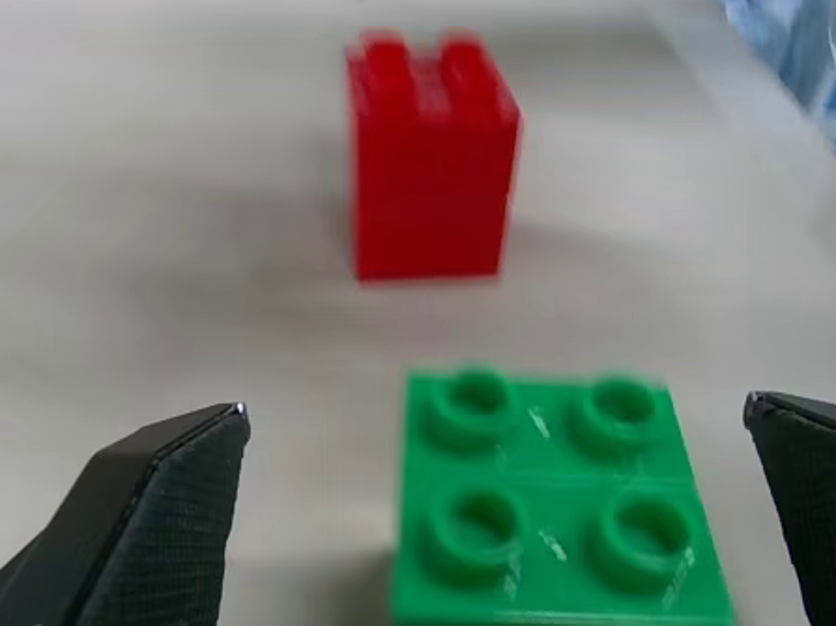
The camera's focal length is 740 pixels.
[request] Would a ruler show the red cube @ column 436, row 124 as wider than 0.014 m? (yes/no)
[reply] yes
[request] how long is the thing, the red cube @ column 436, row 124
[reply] around 0.052 m
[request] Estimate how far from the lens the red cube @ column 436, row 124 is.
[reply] around 0.148 m
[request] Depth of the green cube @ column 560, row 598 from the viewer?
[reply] around 0.077 m
